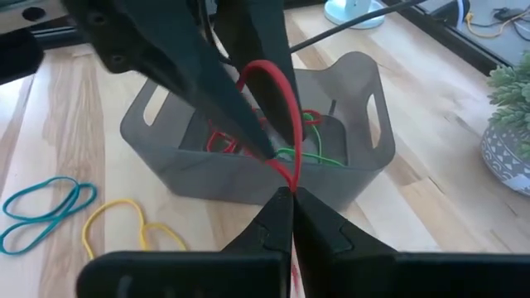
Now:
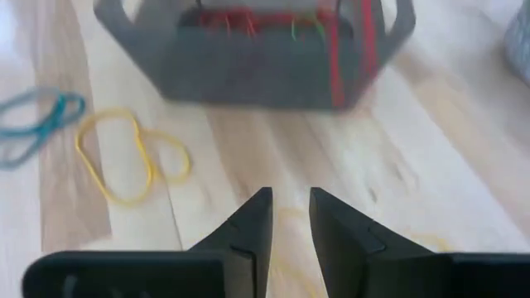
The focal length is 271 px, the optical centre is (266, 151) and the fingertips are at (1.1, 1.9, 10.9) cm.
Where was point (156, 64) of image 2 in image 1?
[166, 170]
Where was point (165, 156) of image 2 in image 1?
[164, 245]
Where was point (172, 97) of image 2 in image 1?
[178, 191]
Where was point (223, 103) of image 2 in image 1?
[223, 198]
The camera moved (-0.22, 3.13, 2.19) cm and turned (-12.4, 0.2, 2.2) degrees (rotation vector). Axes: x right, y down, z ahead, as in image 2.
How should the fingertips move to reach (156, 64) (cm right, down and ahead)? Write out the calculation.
In image 1: (166, 170)
Lens distortion: small
Corrected for the turn = (166, 170) rotated by (12.4, -0.2, -2.2) degrees = (164, 115)
Shift in y = 115 − 64 = 51 px
Pixels from centre = 115 − 151 = -36 px
Depth = (focal length × move down − pixels from centre × move ahead) ÷ shift = (271 × 3.13 − (-36) × 2.19) ÷ 51 = (848.23 − (-78.84)) ÷ 51 = 927.07 ÷ 51 = 18.2 cm
Right of the camera = (x − centre x) × depth ÷ focal length = (156 − 266) × 18.2 ÷ 271 = -7.4 cm
Down from the camera = (y − centre y) × depth ÷ focal length = (64 − 151) × 18.2 ÷ 271 = -5.8 cm
From the fingertips = (right, down, depth) − fingertips = (-7.4, -5.8, 18.2) − (1.1, 1.9, 10.9) = (-8.5, -7.7, 7.3) cm
Would closing now pinch that exact spot? no
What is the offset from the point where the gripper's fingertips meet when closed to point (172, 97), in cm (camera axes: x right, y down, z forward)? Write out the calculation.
In image 1: (178, 191)
Lens distortion: small
Corrected for the turn = (178, 191) rotated by (12.4, -0.2, -2.2) degrees = (178, 135)
Shift in y = 135 − 97 = 38 px
Pixels from centre = 135 − 151 = -16 px
Depth = (focal length × move down − pixels from centre × move ahead) ÷ shift = (271 × 3.13 − (-16) × 2.19) ÷ 38 = (848.23 − (-35.04)) ÷ 38 = 883.27 ÷ 38 = 23.2 cm
Right of the camera = (x − centre x) × depth ÷ focal length = (172 − 266) × 23.2 ÷ 271 = -8.0 cm
Down from the camera = (y − centre y) × depth ÷ focal length = (97 − 151) × 23.2 ÷ 271 = -4.6 cm
From the fingertips = (right, down, depth) − fingertips = (-8.0, -4.6, 23.2) − (1.1, 1.9, 10.9) = (-9.1, -6.5, 12.3) cm
Would closing now pinch that exact spot? no
